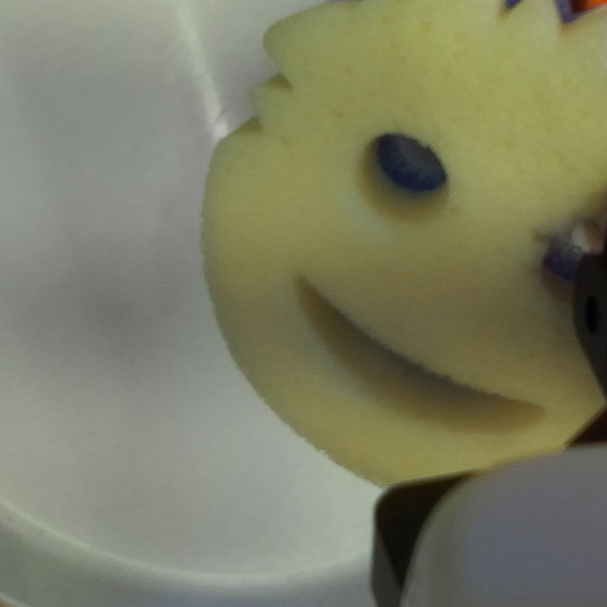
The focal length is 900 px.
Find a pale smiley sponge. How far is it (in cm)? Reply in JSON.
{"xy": [338, 302], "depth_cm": 17.1}
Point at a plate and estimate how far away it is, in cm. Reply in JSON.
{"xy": [18, 66], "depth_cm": 25.4}
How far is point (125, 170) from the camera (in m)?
0.26
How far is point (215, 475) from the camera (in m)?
0.30
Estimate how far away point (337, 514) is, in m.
0.30
